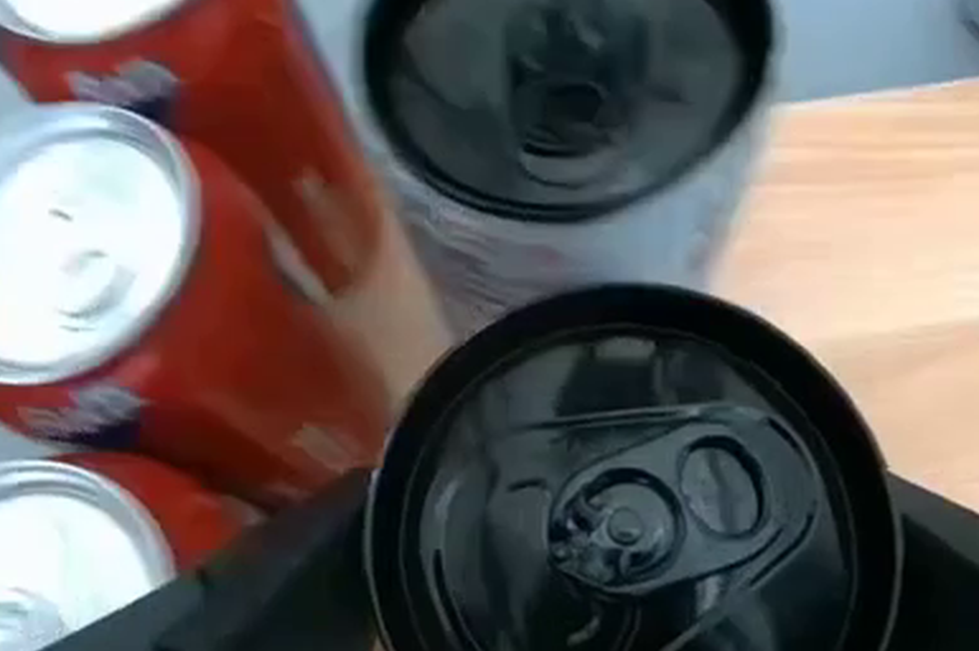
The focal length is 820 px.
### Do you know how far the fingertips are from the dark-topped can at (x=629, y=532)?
approx 21 millimeters

